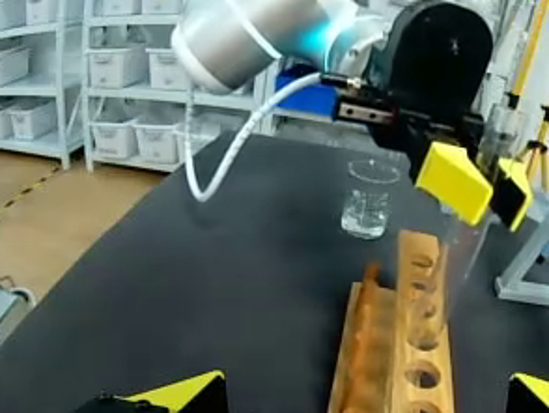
[request] Who is nearer to the camera, point (223, 286) or point (544, 404)?
[reply] point (544, 404)
[request] Estimate the true distance between point (544, 404) and point (546, 71).
[reply] about 2510 millimetres
[request] Is point (180, 268) nearer than 220 millimetres to the camera or not? True or false?
[reply] false
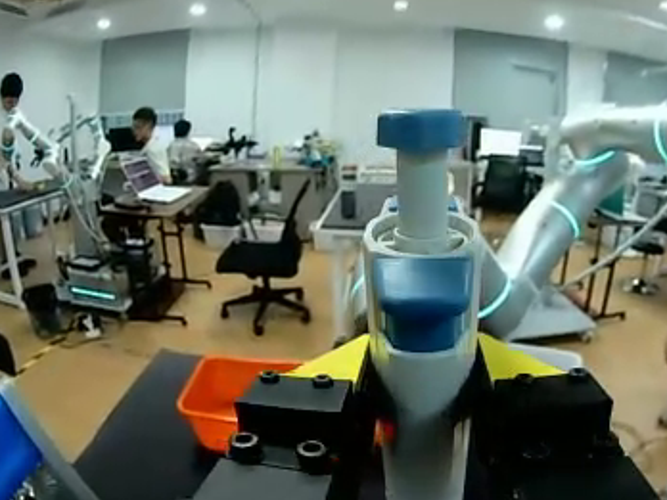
[request] Who is nearer to the camera, point (276, 326) or the white-and-blue pipette at (424, 447)?
[reply] the white-and-blue pipette at (424, 447)
[request] Estimate the true distance between the white-and-blue pipette at (424, 447) and point (593, 315).
[reply] about 2806 millimetres
[request] Is point (202, 271) nearer than 2000 millimetres to the camera or not? True or false?
[reply] false
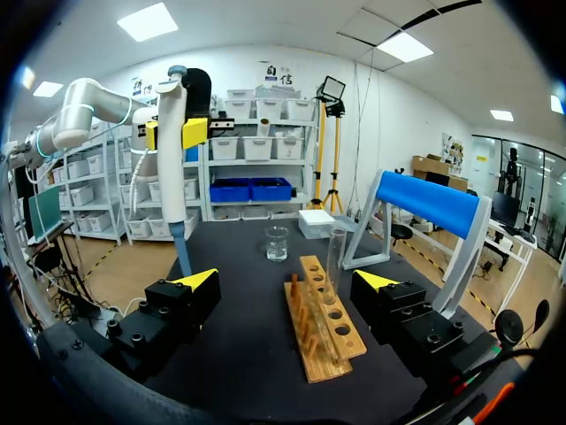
[request] Who is nearer to the camera, point (135, 261) or point (360, 190)?
[reply] point (135, 261)
[request] Estimate the true distance between point (355, 192) and point (135, 261).
[reply] about 3072 millimetres
[request] Is point (258, 127) nearer than 830 millimetres to the camera or not? True or false?
[reply] false
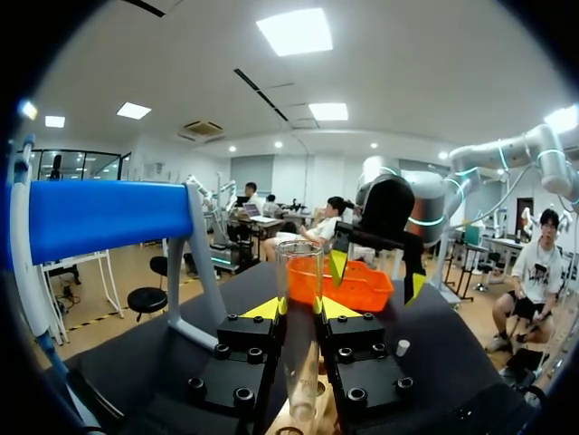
[request] Who is nearer to the camera, the test tube at (298, 273) or point (211, 154)?
[reply] the test tube at (298, 273)
[request] Estimate the true distance between the test tube at (298, 273) and point (442, 156).
[reply] about 5356 millimetres
[request] Is point (442, 156) nearer than 2000 millimetres to the camera or not? True or false?
[reply] false
